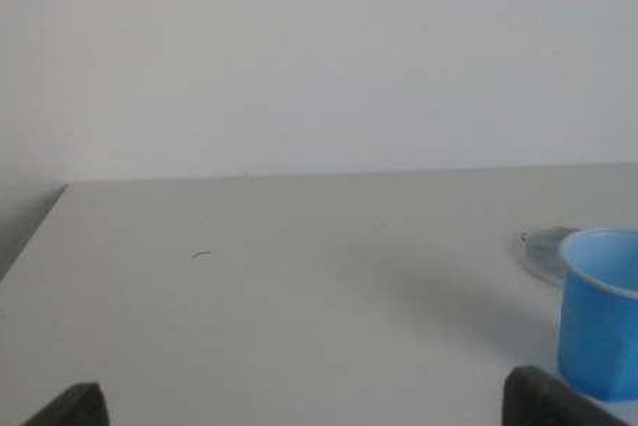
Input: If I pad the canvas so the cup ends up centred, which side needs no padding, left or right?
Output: left
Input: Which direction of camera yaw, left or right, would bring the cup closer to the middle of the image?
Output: right
